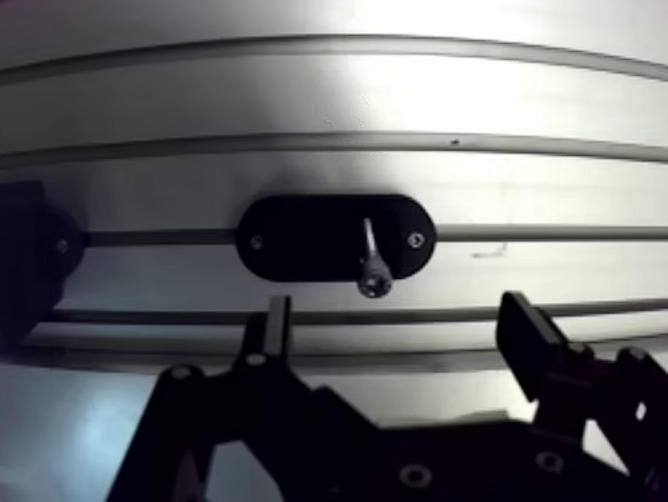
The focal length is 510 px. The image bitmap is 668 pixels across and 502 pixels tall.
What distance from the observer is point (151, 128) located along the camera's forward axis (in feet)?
0.820

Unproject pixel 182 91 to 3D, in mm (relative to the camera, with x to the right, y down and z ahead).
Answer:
(-77, -82, 244)

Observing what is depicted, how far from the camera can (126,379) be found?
0.290 m

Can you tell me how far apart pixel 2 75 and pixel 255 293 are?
19.9cm

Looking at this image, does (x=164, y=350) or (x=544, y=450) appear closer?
(x=544, y=450)

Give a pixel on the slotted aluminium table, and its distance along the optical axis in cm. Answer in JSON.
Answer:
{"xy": [544, 95], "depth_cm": 24.9}

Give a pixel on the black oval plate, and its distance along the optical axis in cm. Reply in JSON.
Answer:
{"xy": [306, 238], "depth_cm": 26.0}

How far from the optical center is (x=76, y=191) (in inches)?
10.23

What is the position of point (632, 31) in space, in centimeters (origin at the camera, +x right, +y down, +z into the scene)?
(17.1, -12.4, 23.5)

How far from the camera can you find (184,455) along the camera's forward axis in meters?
0.096

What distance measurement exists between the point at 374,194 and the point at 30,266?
18.9cm

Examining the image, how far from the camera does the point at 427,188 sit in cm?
26.6

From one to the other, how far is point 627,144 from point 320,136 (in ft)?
0.595

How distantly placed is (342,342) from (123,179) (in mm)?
154

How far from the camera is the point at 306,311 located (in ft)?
0.953

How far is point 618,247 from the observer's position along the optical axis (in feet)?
0.920

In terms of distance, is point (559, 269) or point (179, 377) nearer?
point (179, 377)

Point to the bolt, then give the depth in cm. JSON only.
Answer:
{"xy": [372, 261], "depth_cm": 23.0}

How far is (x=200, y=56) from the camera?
0.242 metres

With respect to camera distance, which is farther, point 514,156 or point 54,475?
point 54,475
